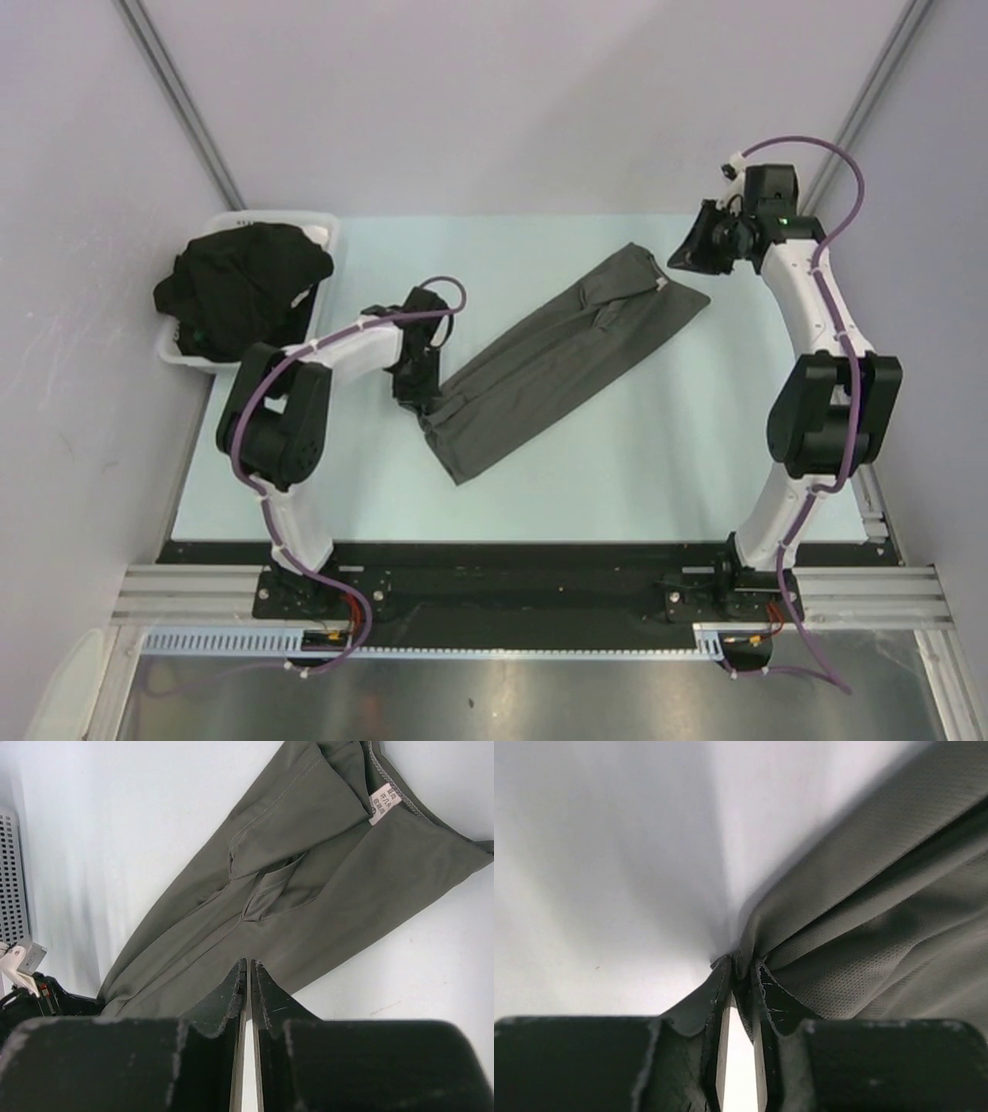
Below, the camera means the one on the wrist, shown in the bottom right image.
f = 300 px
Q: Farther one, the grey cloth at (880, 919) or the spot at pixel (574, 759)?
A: grey cloth at (880, 919)
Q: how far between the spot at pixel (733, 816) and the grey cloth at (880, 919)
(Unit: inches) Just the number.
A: 3.1
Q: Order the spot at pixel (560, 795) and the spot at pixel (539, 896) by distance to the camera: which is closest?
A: spot at pixel (560, 795)
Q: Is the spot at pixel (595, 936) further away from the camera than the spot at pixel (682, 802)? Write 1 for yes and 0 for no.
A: 1
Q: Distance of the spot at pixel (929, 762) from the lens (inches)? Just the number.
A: 3.8
